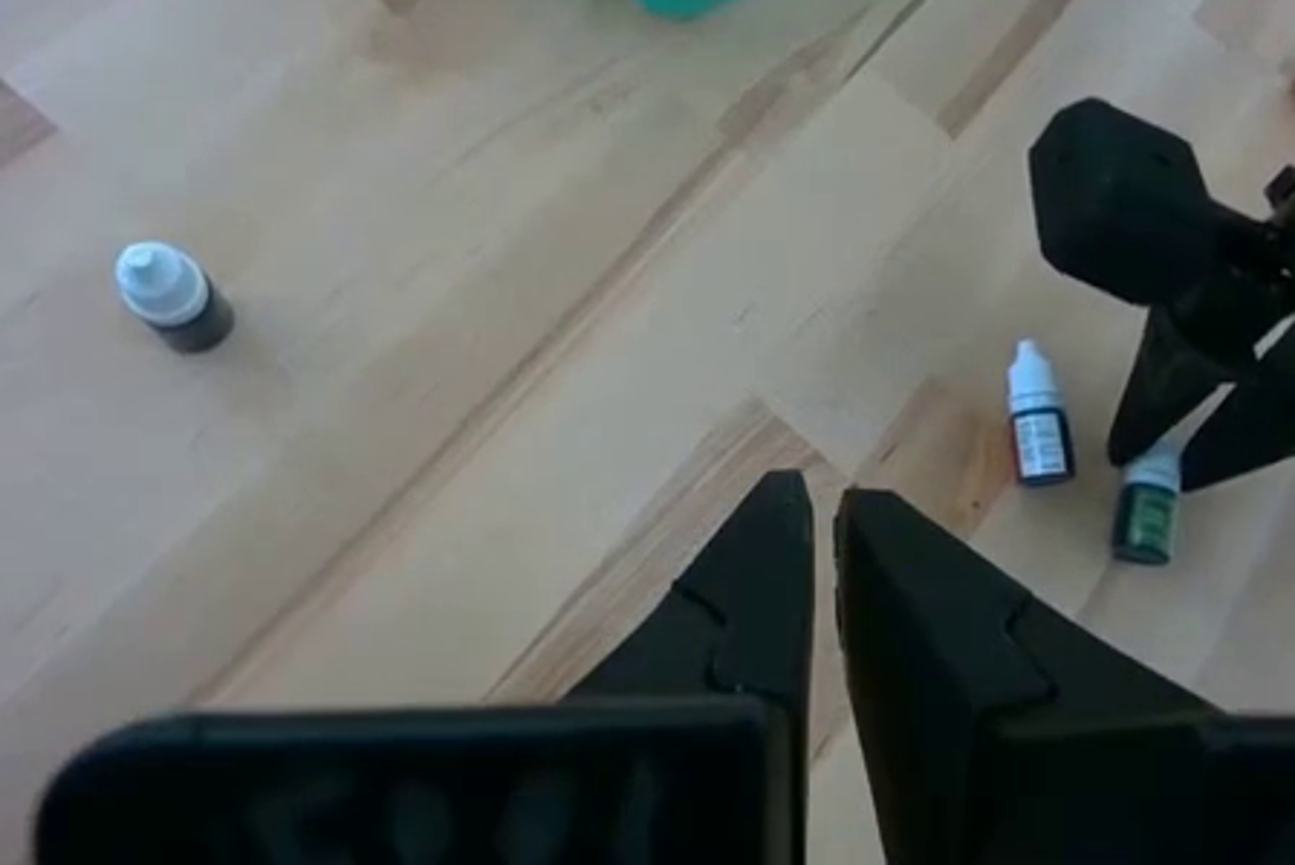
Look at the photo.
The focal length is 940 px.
Input: Out of the bottle seen at (166, 287) and the small white cap seen at (1154, 473), which is closer in? Answer in a sentence.
Output: Looking at the bottle seen at (166, 287) and the small white cap seen at (1154, 473), what sits nearer the lens is the bottle.
Input: Would the bottle seen at (166, 287) make it through a 30 mm-wide passage?
Output: Yes
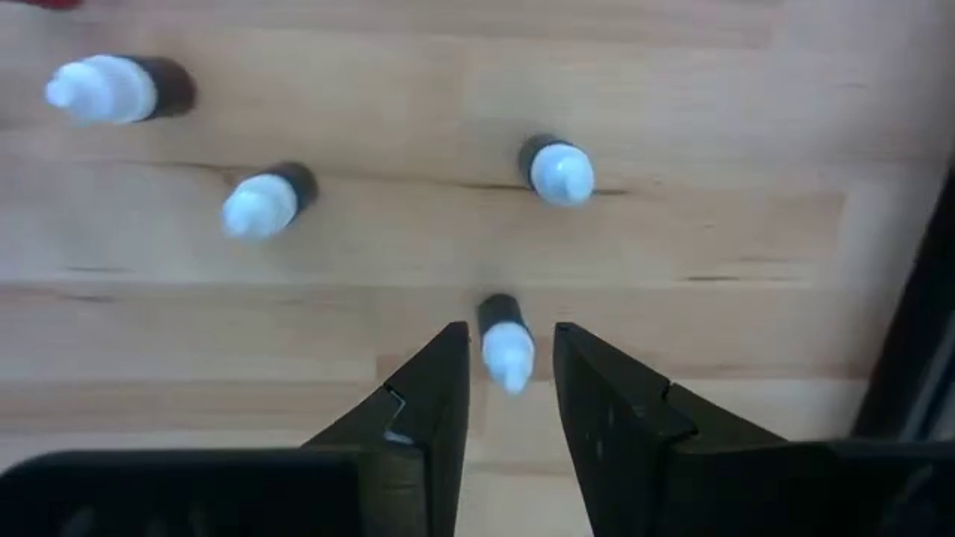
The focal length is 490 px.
Input: Would the white-capped dark food-coloring bottle seen at (111, 88) make it through a 30 mm-wide passage?
Output: Yes
